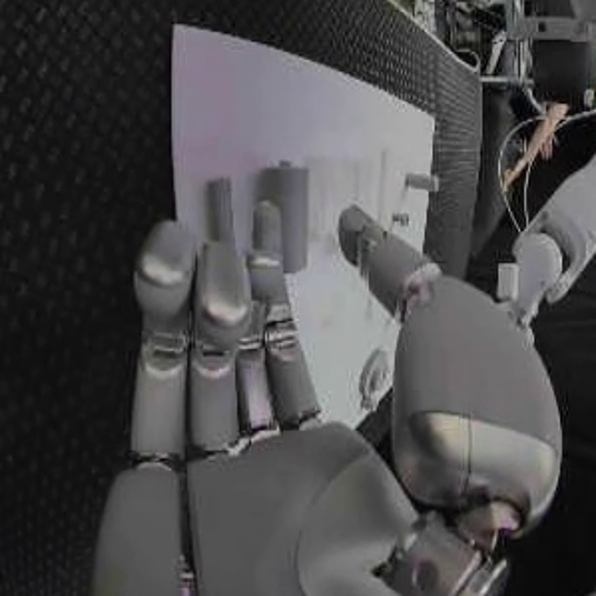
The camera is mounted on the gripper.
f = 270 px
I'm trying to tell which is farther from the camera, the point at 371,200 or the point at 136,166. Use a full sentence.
In terms of distance to the camera, between the point at 371,200 and the point at 136,166 the larger belongs to the point at 371,200.
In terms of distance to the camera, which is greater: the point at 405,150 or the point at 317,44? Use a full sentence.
Comparing the point at 317,44 and the point at 405,150, the more distant object is the point at 405,150.
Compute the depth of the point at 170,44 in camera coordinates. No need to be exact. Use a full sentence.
The point at 170,44 has a depth from the camera of 12 centimetres.
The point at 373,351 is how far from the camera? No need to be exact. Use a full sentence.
The point at 373,351 lies at roughly 37 centimetres from the camera.
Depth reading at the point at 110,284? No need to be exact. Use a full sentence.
The z-distance from the camera to the point at 110,284 is 14 centimetres.
